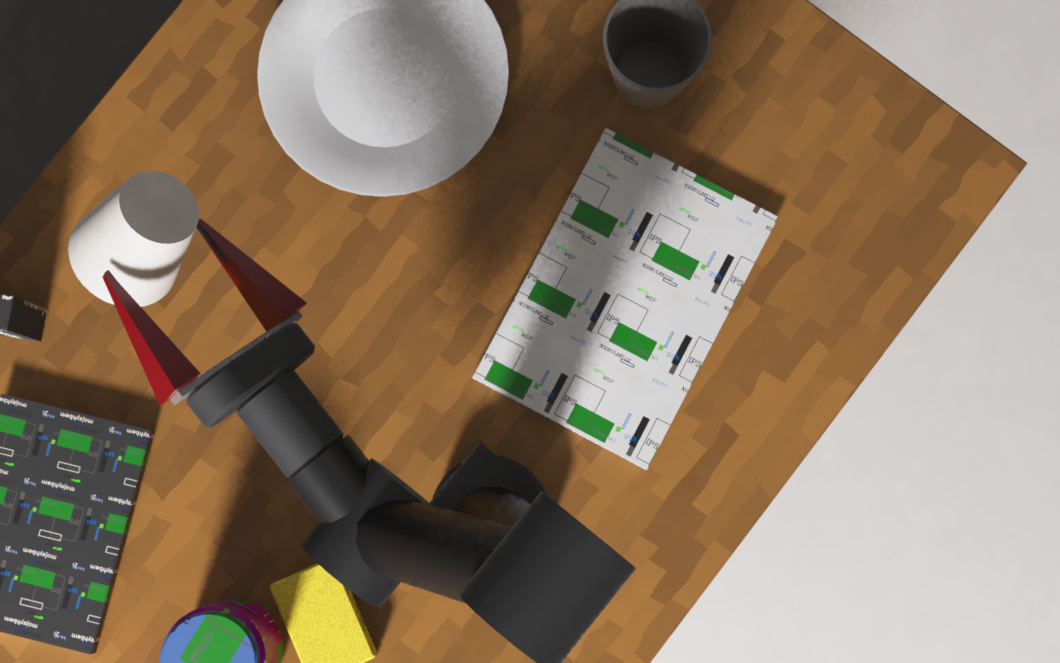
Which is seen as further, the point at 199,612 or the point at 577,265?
the point at 577,265

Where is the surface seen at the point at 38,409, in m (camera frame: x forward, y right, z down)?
(1.343, -0.414, 0.066)

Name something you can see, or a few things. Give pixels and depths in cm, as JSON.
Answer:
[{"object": "book", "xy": [625, 298], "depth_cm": 135.5}, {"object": "cup", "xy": [655, 48], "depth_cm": 138.5}]

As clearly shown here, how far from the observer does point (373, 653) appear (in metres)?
1.311

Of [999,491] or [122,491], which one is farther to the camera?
[999,491]

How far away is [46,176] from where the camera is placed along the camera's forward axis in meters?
1.381

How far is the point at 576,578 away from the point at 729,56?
600 millimetres

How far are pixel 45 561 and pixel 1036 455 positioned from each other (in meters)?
1.390

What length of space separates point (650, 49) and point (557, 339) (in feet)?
0.874

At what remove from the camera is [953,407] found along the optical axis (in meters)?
2.191

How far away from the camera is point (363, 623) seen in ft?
4.345

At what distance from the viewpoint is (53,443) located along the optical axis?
4.396 feet

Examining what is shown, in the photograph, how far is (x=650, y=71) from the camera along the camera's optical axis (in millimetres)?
1382

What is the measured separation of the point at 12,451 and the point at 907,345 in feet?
4.229

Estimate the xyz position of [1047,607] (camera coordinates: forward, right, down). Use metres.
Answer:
(2.162, 0.702, 0.373)

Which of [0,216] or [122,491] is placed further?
[0,216]

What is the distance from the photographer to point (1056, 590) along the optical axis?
216.4 centimetres

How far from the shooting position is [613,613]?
1338 mm
